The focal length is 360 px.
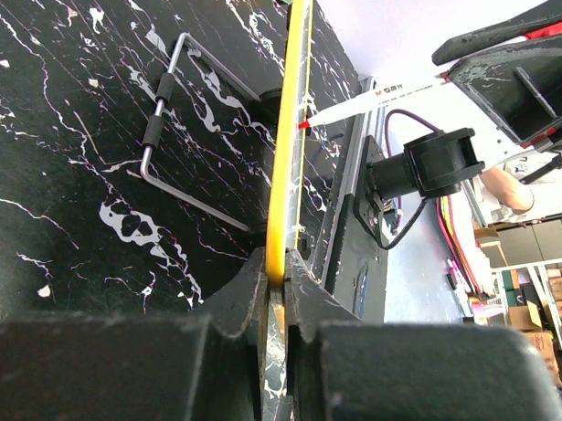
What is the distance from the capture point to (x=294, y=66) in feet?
0.45

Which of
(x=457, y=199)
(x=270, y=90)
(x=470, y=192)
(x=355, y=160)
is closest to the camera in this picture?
(x=270, y=90)

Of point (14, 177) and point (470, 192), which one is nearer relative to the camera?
point (14, 177)

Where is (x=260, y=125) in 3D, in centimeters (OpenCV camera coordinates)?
(-2.1, -8.9, 37.5)

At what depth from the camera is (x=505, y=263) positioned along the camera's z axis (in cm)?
388.6

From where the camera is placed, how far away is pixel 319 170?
455mm

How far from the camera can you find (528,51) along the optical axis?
0.18m

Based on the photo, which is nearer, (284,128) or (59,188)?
(284,128)

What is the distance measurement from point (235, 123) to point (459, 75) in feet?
0.69

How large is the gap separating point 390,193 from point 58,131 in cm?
45.6

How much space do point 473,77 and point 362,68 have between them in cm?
61.1

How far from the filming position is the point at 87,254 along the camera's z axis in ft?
0.65

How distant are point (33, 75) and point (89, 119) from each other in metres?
0.04

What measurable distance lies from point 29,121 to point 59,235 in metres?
0.07

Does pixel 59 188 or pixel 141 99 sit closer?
pixel 59 188

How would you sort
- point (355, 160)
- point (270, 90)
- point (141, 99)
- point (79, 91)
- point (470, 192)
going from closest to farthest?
point (79, 91), point (141, 99), point (270, 90), point (355, 160), point (470, 192)

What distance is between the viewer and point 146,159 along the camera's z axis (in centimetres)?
24.6

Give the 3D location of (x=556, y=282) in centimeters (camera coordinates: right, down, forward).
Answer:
(275.0, 72.1, 353.3)

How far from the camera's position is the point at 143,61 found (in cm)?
27.0

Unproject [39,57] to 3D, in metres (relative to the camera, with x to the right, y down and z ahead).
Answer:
(-0.143, -0.090, 0.208)

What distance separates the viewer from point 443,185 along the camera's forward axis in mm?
479

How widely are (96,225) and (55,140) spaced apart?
0.176ft

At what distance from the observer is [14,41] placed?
0.653 feet
